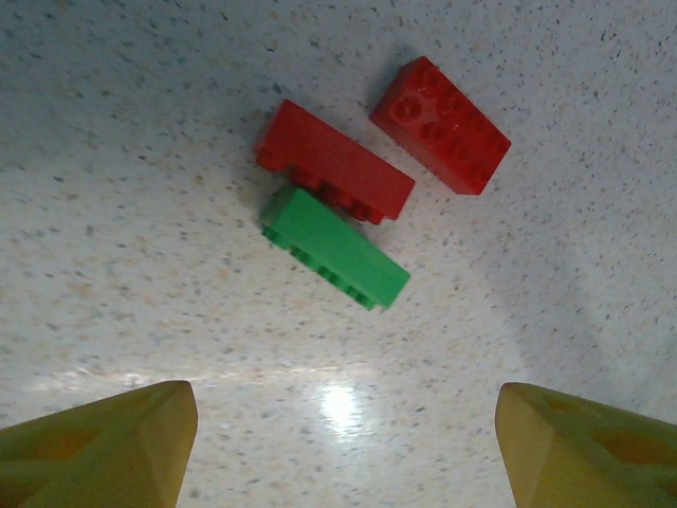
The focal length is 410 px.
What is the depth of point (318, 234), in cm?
16.3
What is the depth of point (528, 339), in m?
0.253
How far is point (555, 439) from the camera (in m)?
0.068
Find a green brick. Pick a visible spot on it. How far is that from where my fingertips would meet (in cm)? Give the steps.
Where the fingertips would meet: at (344, 404), depth ≈ 9.3 cm
Green brick: at (297, 222), depth ≈ 15.9 cm
Ahead = object depth - fingertip depth = 15.9 - 9.3 = 6.6 cm
Right of the fingertips ≈ -1.7 cm
Down from the fingertips ≈ -4.6 cm
Total distance = √(ahead² + right² + down²) = √(6.6² + (-1.7)² + (-4.6)²) = 8.2 cm
